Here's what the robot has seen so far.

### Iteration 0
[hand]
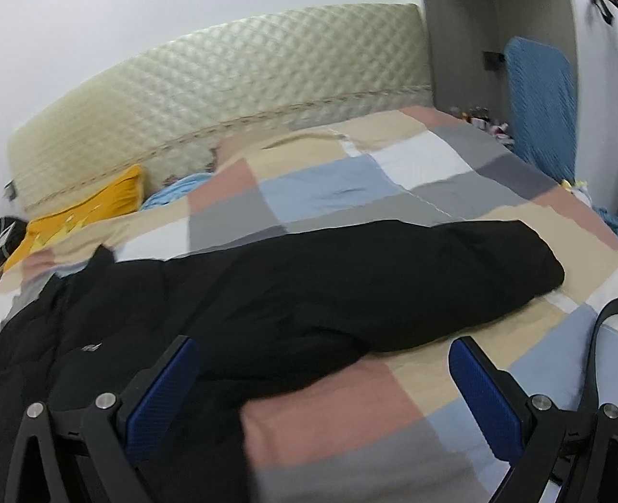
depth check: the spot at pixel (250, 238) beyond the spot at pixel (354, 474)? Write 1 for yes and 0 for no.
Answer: 1

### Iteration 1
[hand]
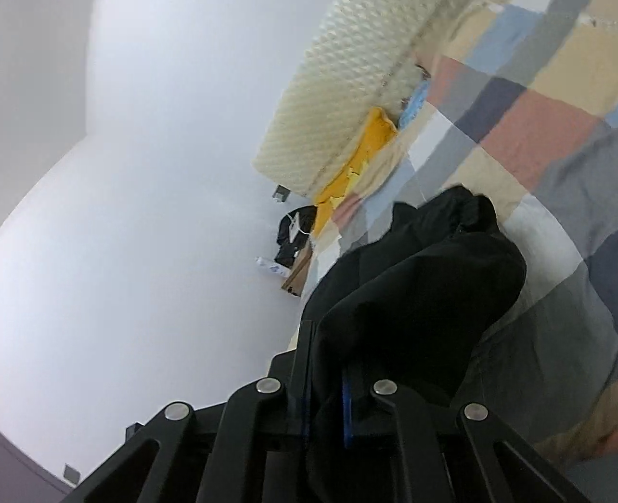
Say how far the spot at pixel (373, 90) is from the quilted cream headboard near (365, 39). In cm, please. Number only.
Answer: 23.5
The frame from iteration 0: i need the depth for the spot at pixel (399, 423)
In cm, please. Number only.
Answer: 21.9
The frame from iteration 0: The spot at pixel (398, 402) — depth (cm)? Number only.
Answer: 23.8
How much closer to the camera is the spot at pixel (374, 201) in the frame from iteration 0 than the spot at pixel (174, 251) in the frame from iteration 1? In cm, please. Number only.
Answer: 113.8
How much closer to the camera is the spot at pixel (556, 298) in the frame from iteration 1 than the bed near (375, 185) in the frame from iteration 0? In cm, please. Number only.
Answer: 35.6
